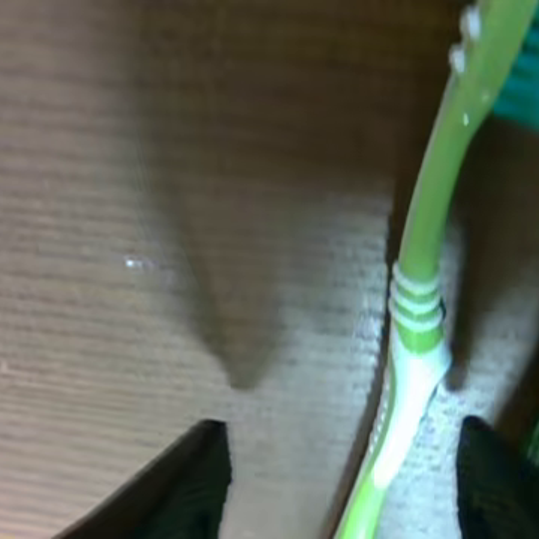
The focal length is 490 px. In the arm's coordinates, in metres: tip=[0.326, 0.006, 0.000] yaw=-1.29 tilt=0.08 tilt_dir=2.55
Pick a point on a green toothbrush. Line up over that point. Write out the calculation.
Green toothbrush: pixel (530, 57)
Going straight down, the gripper lands at: (328, 398)
Error right in the image ≈ 0.025 m
Error up in the image ≈ 0.070 m
Image right, in the arm's axes = (cos(yaw), sin(yaw)) = (cos(-1.29), sin(-1.29)) = (0.277, -0.961)
Image up, in the arm's axes = (-sin(yaw), cos(yaw)) = (0.961, 0.277)
Move = error right × image right + error up × image up = 0.025 × (0.277, -0.961) + 0.070 × (0.961, 0.277) = (0.074, -0.005) m
New position = tip + move = (0.326, 0.006) + (0.074, -0.005) = (0.400, 0.001) m
Distance to move = √(0.074² + (-0.005)²) = 0.074 m
Lined up before the move (within 0.02 m)? 0.074 ≥ 0.02, so no
